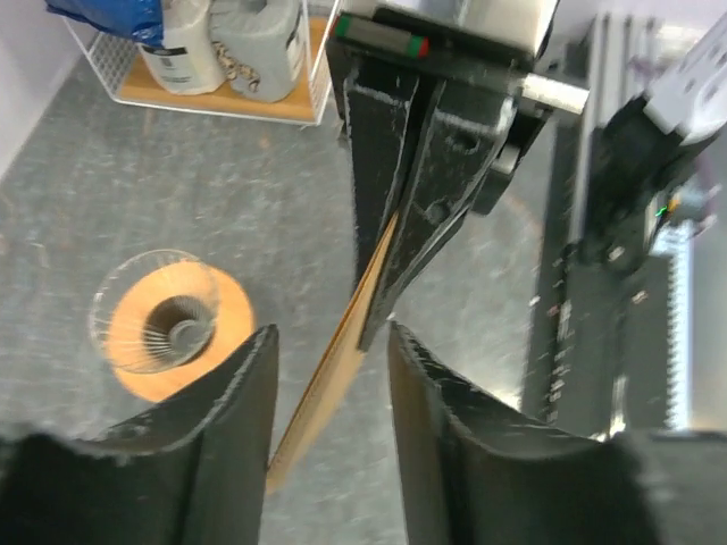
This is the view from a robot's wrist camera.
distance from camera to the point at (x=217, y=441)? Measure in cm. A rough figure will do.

7 cm

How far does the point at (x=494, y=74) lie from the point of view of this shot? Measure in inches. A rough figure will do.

6 in

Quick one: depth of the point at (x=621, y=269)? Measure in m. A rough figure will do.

0.56 m

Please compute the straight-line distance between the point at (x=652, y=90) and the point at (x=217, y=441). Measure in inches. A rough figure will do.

21 in

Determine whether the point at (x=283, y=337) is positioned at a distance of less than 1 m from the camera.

Yes

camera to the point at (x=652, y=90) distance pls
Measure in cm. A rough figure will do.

47 cm

